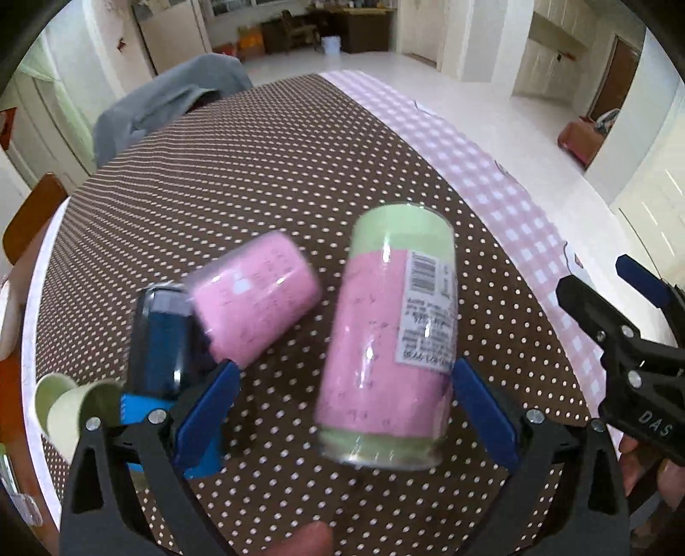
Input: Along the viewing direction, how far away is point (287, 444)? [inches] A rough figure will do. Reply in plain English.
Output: Somewhere near 5 inches.
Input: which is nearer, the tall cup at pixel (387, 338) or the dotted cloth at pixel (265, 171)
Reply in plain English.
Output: Pretty sure it's the tall cup.
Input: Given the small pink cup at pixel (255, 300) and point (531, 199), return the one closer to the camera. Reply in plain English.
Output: The small pink cup at pixel (255, 300), I think.
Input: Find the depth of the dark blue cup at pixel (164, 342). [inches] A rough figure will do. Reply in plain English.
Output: It's about 4 inches away.
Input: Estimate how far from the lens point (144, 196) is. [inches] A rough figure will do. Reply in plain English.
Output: That's 10 inches.
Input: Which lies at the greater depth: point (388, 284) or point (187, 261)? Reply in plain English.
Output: The more distant is point (187, 261).
